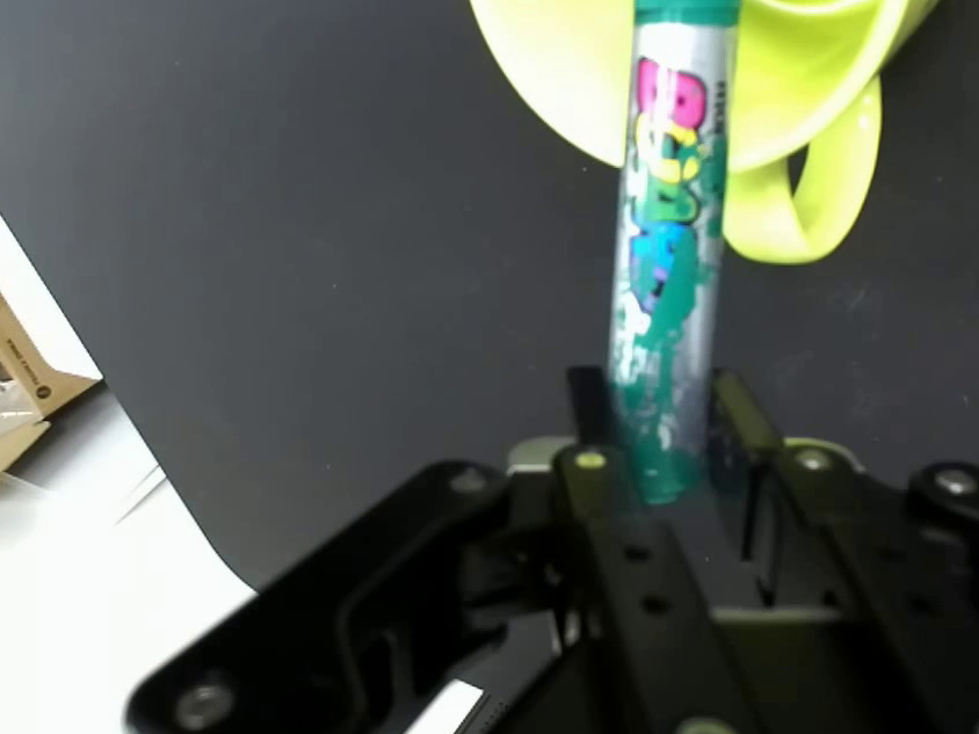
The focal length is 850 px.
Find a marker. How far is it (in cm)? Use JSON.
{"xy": [668, 208], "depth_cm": 15.1}
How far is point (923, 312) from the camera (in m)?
0.261
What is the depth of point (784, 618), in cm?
9.7
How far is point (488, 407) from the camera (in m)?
0.422
